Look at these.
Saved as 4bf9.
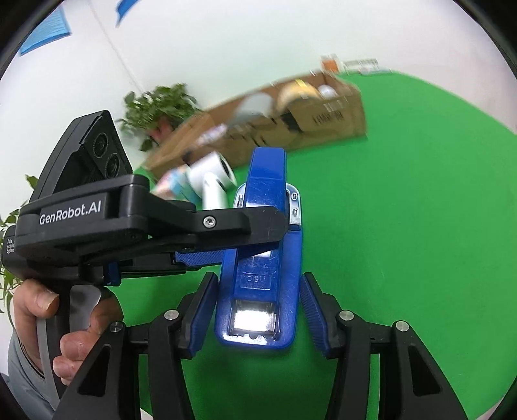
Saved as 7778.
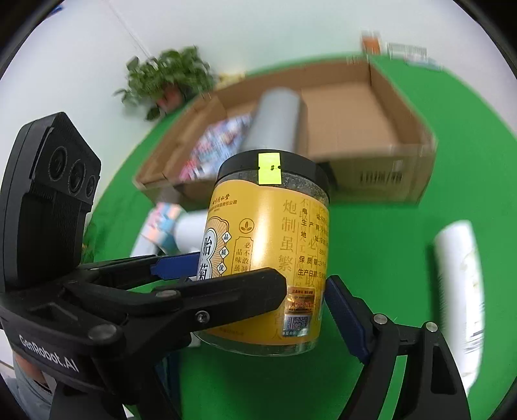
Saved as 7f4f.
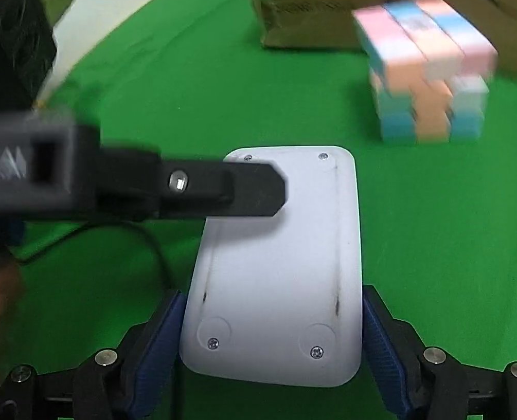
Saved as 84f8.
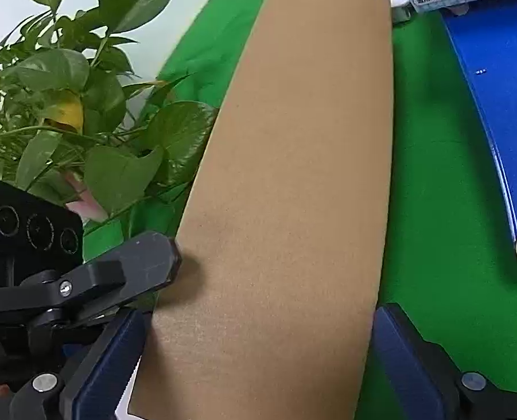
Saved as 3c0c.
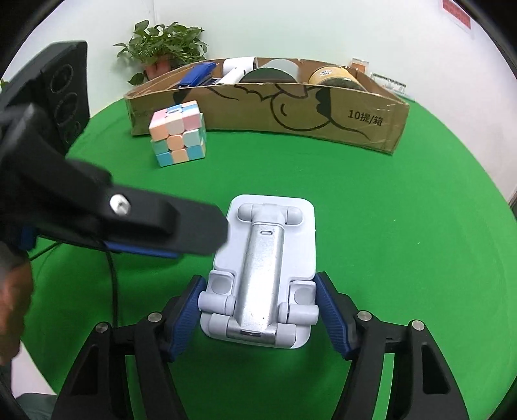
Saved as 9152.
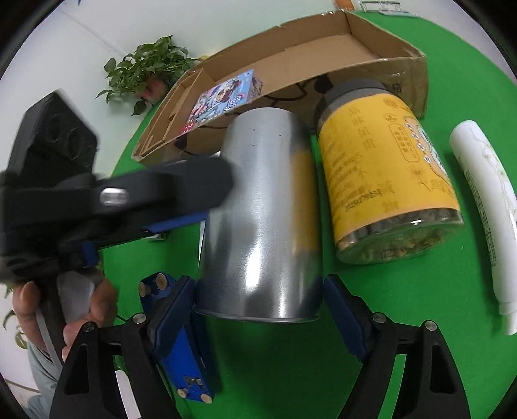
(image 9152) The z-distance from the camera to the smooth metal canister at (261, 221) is 103 mm.
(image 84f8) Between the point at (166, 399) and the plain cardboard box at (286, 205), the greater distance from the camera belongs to the plain cardboard box at (286, 205).
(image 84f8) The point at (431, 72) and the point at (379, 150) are 109 mm apart.
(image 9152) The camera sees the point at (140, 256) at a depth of 280 mm.
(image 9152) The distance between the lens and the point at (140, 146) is 305 mm.
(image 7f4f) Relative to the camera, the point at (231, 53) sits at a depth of 254 mm.
